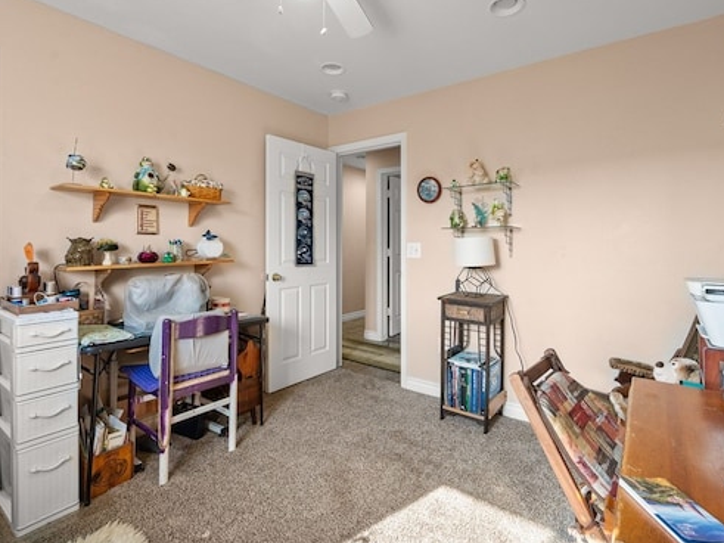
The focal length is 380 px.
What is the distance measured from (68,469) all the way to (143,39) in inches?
96.6

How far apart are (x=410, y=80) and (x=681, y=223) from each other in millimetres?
2071

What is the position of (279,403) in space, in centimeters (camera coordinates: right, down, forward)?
(-63, 101, 300)

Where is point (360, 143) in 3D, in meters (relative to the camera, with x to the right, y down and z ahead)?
(0.00, -1.20, 3.51)

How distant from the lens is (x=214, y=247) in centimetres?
273

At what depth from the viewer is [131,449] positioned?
208 centimetres

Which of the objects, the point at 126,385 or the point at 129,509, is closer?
the point at 129,509

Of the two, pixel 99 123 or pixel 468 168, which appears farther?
pixel 468 168

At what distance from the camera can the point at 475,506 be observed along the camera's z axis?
5.94 ft

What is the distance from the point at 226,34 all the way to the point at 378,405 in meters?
2.75

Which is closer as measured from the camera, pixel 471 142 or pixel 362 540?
pixel 362 540

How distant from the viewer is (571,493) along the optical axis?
1132mm

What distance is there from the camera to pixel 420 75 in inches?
111

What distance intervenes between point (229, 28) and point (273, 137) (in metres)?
0.92

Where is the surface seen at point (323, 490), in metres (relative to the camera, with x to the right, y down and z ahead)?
(-0.19, 1.10, 1.96)

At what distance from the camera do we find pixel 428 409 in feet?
9.42

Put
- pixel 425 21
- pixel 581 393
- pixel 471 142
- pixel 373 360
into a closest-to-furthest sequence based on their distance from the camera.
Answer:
pixel 581 393 → pixel 425 21 → pixel 471 142 → pixel 373 360

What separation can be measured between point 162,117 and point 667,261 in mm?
3328

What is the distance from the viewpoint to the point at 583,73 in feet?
7.84

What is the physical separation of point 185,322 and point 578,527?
190 centimetres

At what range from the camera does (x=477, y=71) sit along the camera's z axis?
2.73 m

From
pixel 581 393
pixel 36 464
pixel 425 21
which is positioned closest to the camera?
pixel 581 393

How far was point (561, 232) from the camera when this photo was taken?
253 cm
